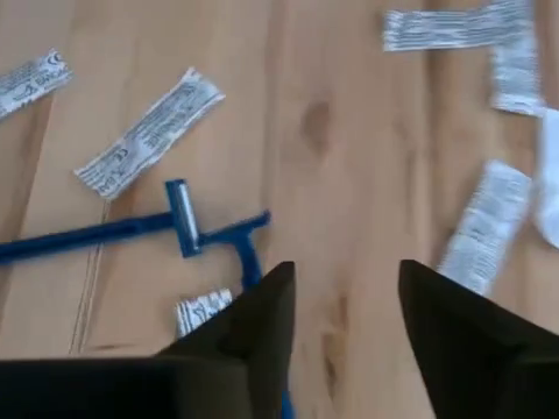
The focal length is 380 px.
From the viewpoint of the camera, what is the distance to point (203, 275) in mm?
204

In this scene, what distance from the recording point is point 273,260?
0.666ft

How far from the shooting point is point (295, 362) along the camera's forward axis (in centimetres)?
19.0

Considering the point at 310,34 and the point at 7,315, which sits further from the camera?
the point at 310,34

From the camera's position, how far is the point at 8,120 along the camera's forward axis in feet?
0.762

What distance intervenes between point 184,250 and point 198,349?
144 mm

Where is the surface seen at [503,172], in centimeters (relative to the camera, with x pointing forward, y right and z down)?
(20.4, 12.8, -2.1)

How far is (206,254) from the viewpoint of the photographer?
206mm

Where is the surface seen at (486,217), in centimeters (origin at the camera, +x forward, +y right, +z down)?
(19.8, 11.4, 0.4)

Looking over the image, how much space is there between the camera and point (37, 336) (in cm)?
20.2

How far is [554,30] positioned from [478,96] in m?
0.074

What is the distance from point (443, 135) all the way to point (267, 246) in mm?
121

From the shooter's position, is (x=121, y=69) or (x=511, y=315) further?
(x=121, y=69)

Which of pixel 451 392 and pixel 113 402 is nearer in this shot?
pixel 113 402

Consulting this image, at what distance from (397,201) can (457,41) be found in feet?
0.373

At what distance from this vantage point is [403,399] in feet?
0.598

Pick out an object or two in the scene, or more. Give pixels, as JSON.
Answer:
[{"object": "sachet", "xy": [203, 313]}]

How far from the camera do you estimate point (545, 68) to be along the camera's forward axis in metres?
0.220
